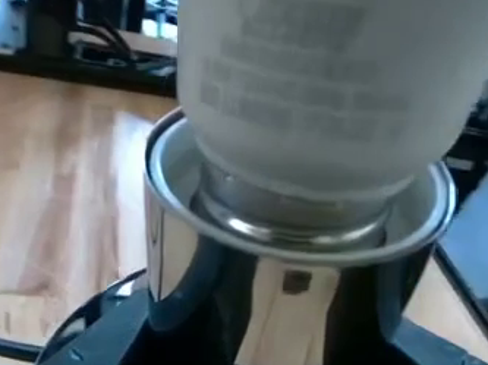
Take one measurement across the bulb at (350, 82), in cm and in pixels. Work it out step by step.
Actual size ≈ 3.5 cm
Edge pixels: (179, 82), (482, 82)
Size in the image = 482 - 179 = 303 px
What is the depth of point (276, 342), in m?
0.067
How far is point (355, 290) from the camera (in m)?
0.063
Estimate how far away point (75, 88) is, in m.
0.516
